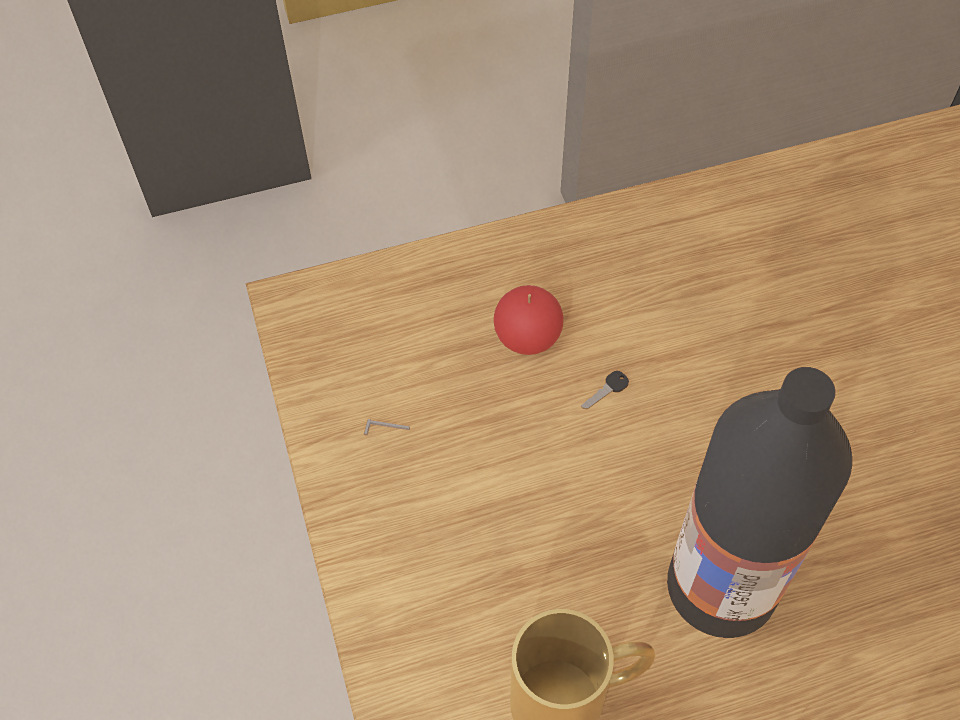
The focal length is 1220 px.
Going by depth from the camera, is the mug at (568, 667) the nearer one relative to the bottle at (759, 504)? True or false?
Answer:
false
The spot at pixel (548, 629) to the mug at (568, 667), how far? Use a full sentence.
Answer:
Measured point to point, the spot at pixel (548, 629) and the mug at (568, 667) are 7.8 cm apart.
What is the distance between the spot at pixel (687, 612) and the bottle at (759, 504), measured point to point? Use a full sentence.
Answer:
The vector from the spot at pixel (687, 612) to the bottle at (759, 504) has a length of 21.9 cm.
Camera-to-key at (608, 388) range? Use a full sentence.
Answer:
The picture puts the key at (608, 388) at a depth of 105.4 cm.
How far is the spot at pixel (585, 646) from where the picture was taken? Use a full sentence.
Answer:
The camera depth at the spot at pixel (585, 646) is 87.8 cm.
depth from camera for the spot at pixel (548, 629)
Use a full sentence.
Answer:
The camera depth at the spot at pixel (548, 629) is 86.5 cm.
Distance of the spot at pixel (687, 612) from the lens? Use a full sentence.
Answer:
The z-distance from the camera to the spot at pixel (687, 612) is 93.5 cm.
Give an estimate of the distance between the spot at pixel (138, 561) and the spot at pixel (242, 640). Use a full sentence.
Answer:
The real-world distance between the spot at pixel (138, 561) and the spot at pixel (242, 640) is approximately 22.6 cm.
